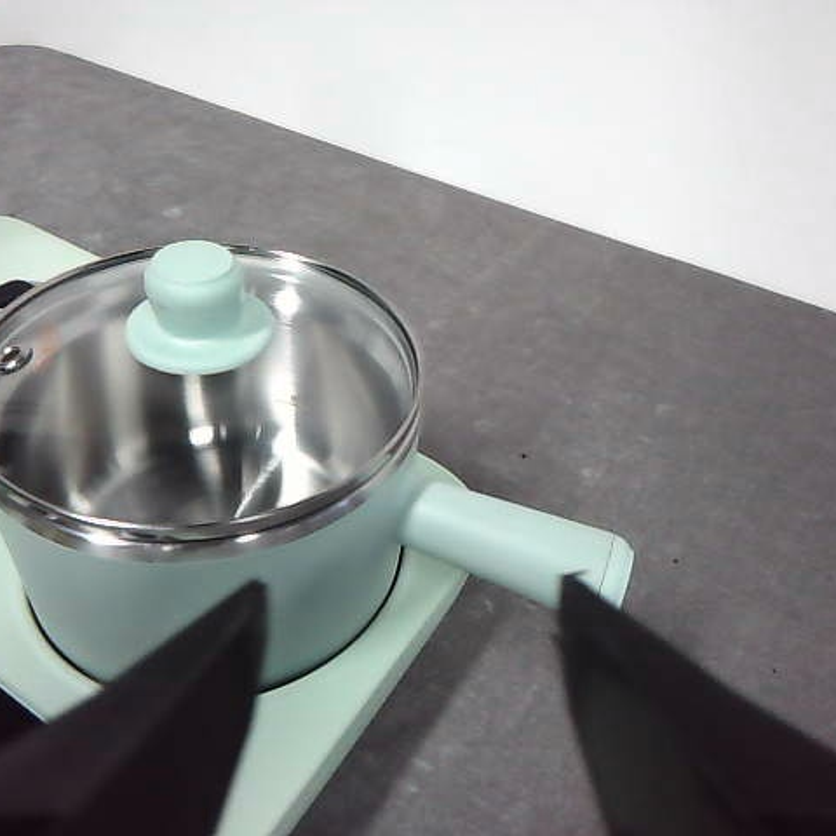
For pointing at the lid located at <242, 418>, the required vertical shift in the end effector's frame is down.
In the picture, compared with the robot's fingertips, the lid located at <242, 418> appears higher.
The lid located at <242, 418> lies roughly 15.1 cm from the fingertips.
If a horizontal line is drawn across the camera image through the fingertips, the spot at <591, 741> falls below it.
